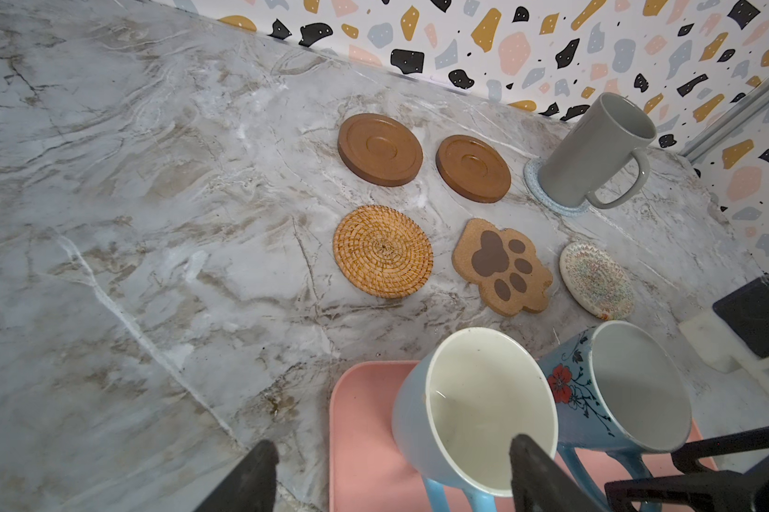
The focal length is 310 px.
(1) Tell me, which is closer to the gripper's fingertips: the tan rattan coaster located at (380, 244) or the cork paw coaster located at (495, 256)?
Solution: The tan rattan coaster
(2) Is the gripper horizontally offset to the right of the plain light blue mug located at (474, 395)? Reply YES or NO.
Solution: NO
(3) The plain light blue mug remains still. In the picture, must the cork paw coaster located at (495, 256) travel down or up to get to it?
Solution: Down
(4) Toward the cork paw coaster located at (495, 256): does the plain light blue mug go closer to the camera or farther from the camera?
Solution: Farther
